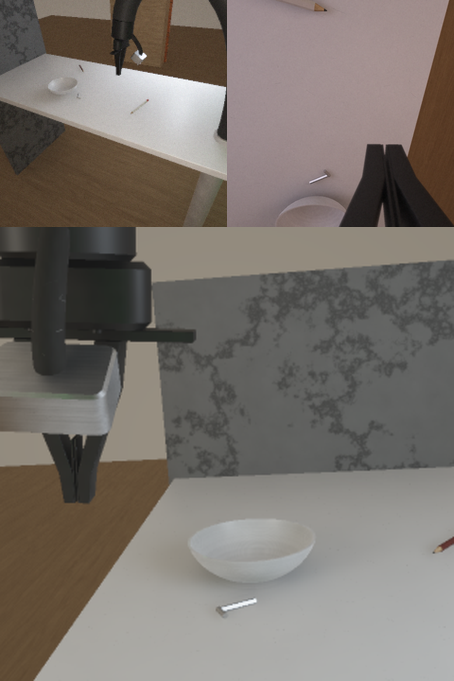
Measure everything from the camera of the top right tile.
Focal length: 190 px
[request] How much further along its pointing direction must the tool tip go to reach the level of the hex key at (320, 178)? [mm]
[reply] 209 mm
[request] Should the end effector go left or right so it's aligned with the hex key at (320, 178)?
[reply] Left
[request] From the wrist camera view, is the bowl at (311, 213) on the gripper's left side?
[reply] Yes
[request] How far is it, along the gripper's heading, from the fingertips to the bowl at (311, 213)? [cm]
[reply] 21.7 cm
